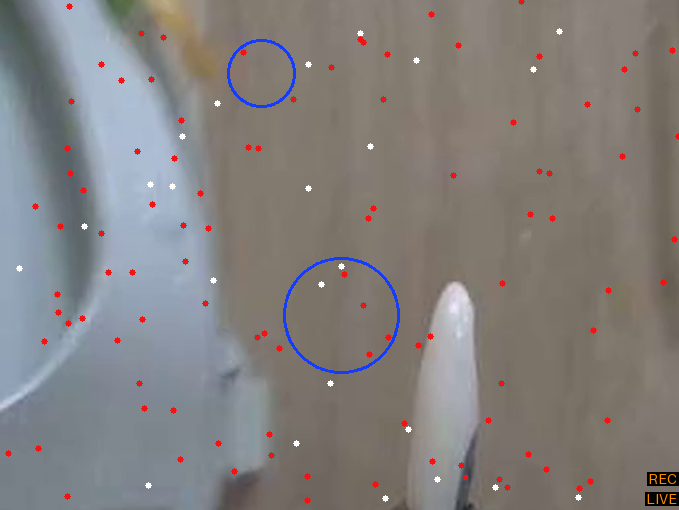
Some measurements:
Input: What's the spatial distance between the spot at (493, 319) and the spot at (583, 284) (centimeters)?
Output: 10.1 cm
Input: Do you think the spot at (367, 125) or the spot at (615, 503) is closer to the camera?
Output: The spot at (615, 503)
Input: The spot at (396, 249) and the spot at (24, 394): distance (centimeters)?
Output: 47.2 cm
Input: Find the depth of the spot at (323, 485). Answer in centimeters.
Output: 77.0 cm
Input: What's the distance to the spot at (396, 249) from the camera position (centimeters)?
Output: 76.0 cm
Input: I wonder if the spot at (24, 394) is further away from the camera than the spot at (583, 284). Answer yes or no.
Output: No
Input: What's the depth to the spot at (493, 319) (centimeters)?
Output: 67.4 cm
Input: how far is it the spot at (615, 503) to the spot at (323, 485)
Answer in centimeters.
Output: 34.8 cm
